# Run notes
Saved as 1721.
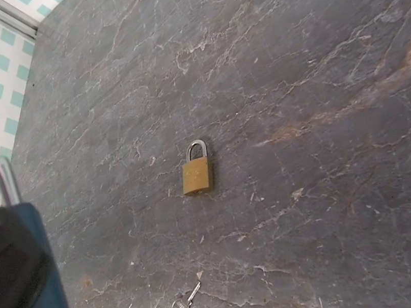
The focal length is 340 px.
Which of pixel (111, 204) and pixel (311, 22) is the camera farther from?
Pixel (111, 204)
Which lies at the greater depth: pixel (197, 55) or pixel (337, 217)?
Pixel (197, 55)
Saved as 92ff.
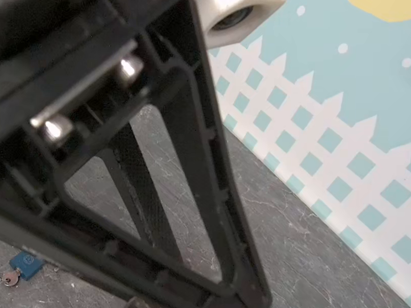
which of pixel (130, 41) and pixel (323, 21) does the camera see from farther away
Pixel (323, 21)
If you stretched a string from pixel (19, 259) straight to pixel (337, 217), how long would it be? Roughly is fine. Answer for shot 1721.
7 inches
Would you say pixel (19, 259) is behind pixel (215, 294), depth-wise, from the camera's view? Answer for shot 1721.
No
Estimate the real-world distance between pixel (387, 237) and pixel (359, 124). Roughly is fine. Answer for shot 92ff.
7 inches
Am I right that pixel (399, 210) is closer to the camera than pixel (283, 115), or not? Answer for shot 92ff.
Yes
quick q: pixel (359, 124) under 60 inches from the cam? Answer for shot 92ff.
Yes
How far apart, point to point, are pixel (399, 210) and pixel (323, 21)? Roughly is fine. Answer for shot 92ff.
12 inches
